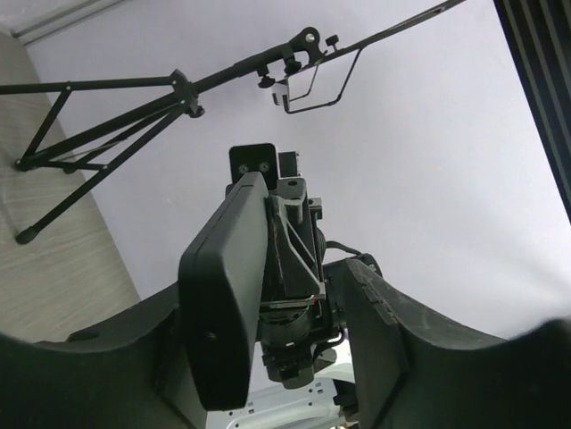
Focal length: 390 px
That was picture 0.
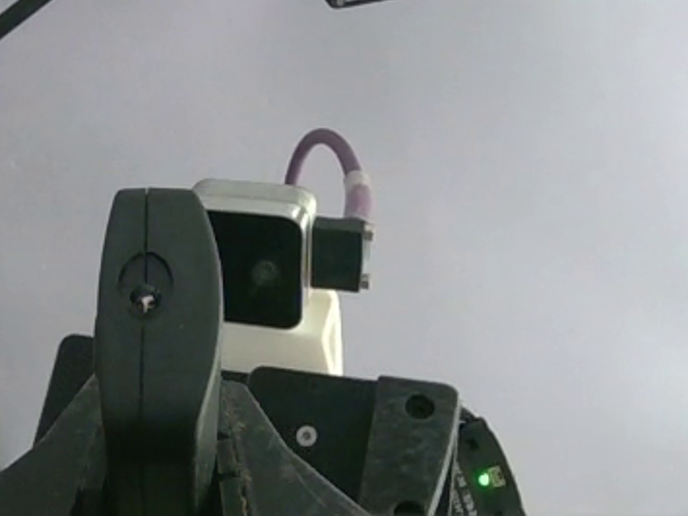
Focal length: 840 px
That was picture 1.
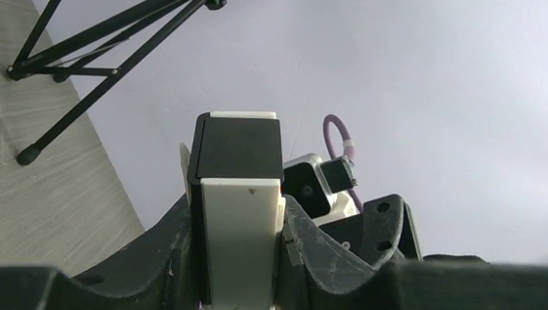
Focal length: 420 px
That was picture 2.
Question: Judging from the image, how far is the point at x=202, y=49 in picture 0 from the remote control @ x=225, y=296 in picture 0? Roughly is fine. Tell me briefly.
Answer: Around 83 cm.

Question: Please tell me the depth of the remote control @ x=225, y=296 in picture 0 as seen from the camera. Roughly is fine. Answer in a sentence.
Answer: It's 8 cm away.

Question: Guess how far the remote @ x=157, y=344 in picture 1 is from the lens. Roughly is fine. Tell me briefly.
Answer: Roughly 9 cm from the viewpoint.

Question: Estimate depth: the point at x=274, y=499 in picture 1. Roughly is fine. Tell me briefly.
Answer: Roughly 9 cm.

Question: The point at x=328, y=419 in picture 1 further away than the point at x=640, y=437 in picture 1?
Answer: No

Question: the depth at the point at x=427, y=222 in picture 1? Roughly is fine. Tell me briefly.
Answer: Roughly 84 cm from the viewpoint.

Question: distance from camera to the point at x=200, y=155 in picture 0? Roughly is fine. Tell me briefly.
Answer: Looks like 82 cm.

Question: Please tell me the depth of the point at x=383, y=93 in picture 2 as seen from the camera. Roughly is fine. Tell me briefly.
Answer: Close to 79 cm.

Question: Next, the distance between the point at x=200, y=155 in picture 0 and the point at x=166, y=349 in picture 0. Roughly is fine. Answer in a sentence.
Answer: They're about 78 cm apart.

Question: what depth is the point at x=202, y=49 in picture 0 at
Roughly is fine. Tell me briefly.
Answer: Looks like 81 cm.

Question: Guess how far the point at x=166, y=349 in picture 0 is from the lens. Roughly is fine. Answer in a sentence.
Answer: The camera is 7 cm from the point at x=166, y=349 in picture 0.

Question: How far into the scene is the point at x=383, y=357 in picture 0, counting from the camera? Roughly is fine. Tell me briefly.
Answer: 8 cm, roughly.

